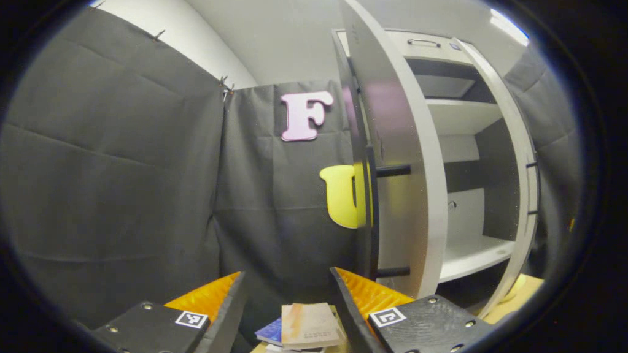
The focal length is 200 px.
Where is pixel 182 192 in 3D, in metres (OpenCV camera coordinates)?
(-0.533, 0.076, 0.666)

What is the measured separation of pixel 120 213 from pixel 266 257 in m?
0.630

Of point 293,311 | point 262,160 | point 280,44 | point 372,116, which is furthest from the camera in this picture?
point 280,44

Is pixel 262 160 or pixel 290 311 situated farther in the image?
pixel 262 160

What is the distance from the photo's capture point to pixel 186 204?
680mm

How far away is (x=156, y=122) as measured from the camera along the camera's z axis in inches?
22.36

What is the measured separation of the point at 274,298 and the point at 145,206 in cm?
72.0

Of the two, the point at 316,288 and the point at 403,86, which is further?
the point at 316,288

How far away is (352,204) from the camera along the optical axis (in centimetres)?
78.1

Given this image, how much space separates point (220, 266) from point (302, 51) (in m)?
2.638

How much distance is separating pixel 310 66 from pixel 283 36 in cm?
69.8

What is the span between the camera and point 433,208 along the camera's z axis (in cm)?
11.4

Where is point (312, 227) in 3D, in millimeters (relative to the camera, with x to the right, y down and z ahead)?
(-1, 243, 797)

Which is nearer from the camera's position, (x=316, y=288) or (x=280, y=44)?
(x=316, y=288)

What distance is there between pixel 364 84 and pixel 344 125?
2.042ft

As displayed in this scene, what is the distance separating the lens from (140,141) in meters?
0.492

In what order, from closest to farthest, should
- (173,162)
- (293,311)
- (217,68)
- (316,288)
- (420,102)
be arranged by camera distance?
(420,102)
(293,311)
(173,162)
(316,288)
(217,68)

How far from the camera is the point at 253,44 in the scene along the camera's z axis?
1.793 m

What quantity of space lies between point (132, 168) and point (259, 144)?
24.00 inches

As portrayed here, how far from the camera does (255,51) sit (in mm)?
1925

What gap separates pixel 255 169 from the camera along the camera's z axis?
88.8 cm

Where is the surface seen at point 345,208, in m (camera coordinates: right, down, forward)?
(0.132, 0.145, 0.783)

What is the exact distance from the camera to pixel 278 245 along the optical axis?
0.789 metres
